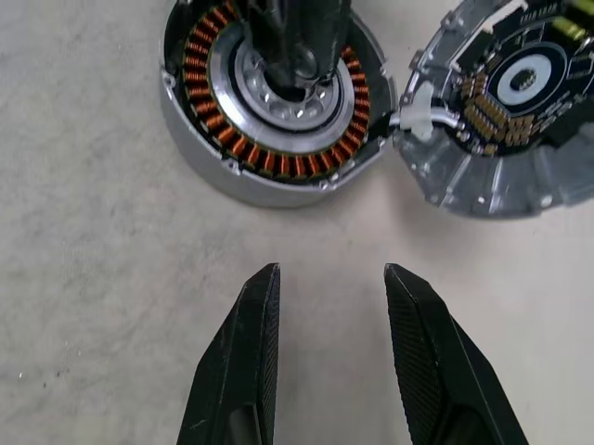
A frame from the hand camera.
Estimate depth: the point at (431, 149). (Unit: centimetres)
12.4 centimetres

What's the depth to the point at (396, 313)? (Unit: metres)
0.091 metres

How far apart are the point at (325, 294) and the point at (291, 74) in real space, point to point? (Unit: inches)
3.1 inches

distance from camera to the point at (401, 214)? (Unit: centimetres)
16.6 centimetres

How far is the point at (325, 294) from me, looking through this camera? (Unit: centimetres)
14.1 centimetres

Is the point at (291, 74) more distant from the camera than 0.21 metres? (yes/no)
no

